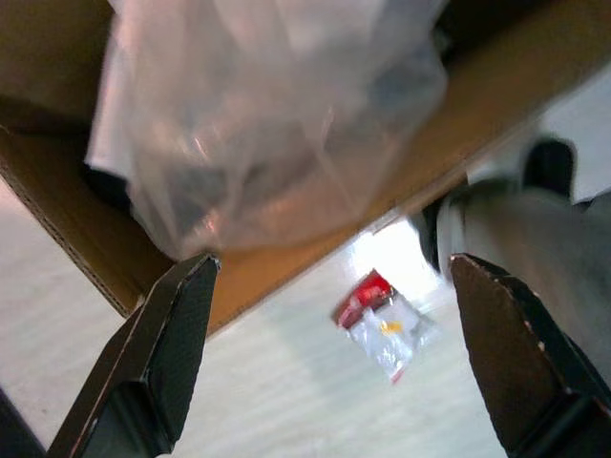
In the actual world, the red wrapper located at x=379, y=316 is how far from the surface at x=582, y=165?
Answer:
385 mm.
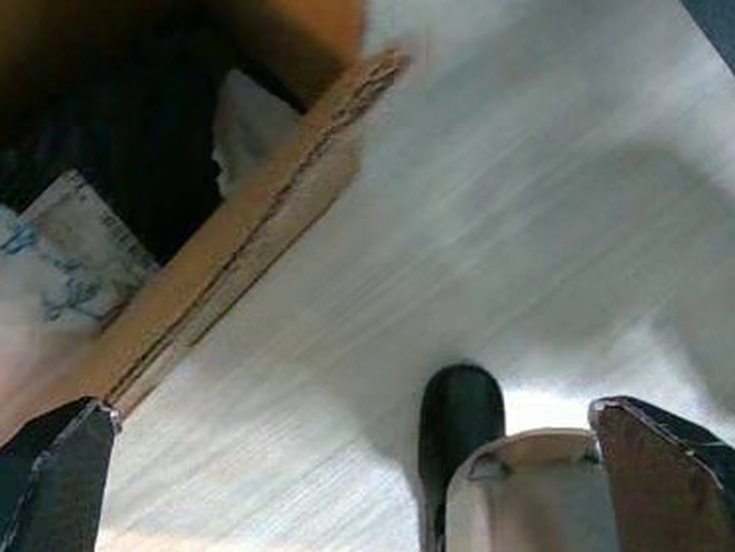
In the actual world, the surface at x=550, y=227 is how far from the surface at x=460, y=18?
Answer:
176 mm.
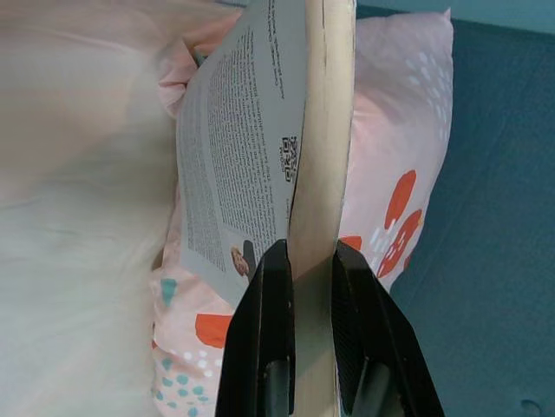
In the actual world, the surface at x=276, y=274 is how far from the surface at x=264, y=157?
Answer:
66 mm.
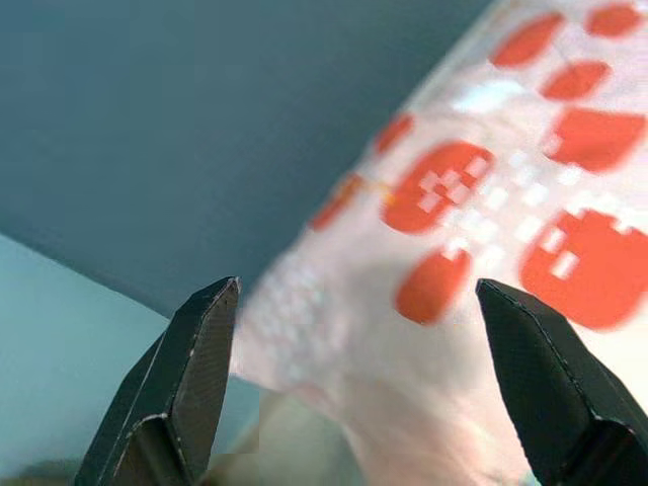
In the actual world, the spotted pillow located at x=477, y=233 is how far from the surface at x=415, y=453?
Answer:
129 mm.
